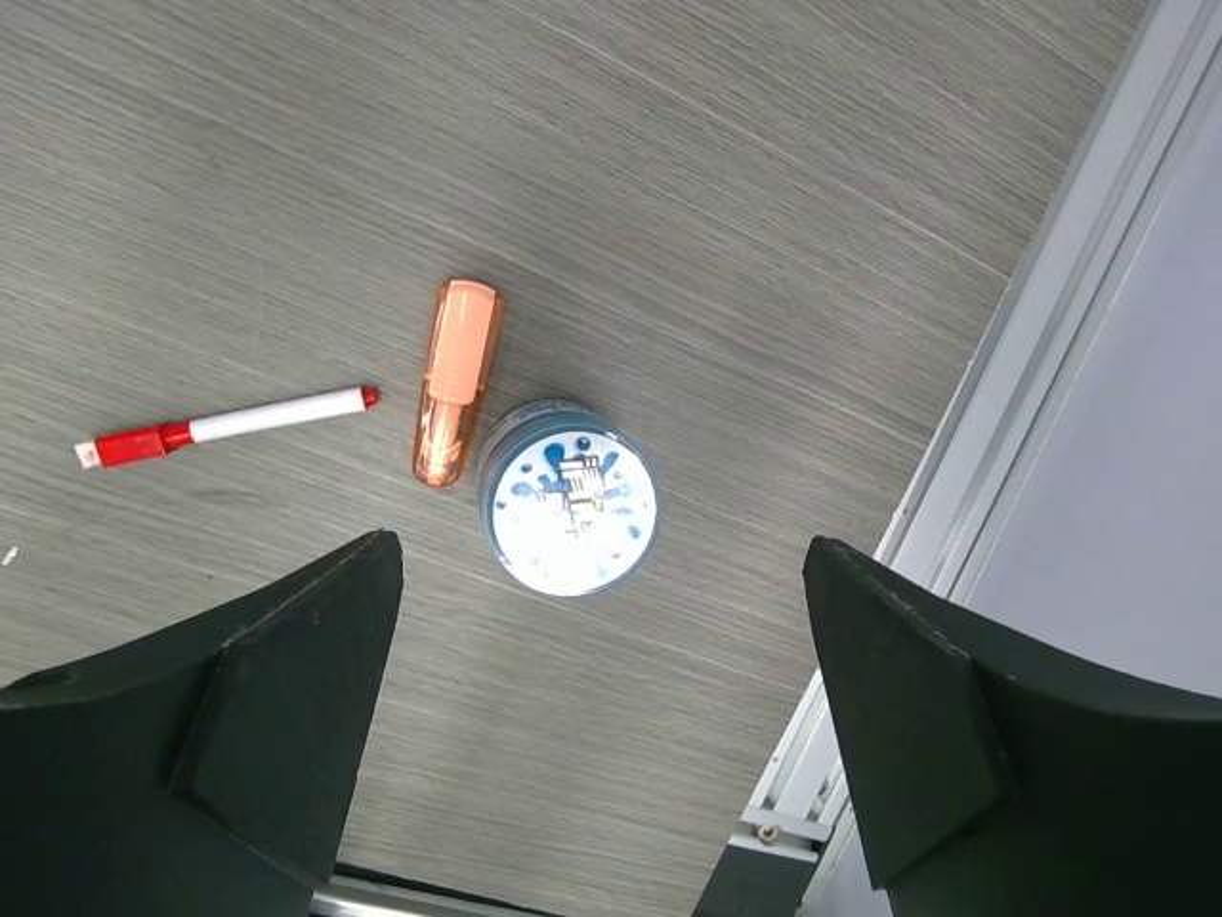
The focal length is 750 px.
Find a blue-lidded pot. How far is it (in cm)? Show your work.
Pixel: (569, 522)
Edge pixels: (482, 485), (658, 520)
Span in the image = sqrt((658 - 482)^2 + (520 - 485)^2) = 179 px
Real span ≈ 6.4 cm
Depth = focal length * real span / span in the image = 750 * 6.4 / 179 = 26.8 cm
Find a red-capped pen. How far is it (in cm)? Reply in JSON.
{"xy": [226, 426], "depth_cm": 29.3}
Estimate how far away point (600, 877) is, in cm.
37.7
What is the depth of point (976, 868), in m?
0.08
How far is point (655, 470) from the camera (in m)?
0.34
